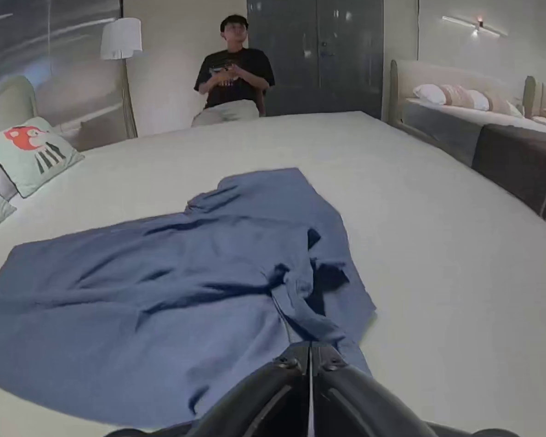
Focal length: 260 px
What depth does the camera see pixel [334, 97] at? approximately 265.5 cm
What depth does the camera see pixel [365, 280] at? approximately 24.9 cm
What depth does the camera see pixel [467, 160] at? approximately 146.2 cm
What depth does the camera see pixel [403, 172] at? approximately 49.3 cm
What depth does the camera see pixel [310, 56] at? approximately 243.1 cm
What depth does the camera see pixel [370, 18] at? approximately 216.9 cm
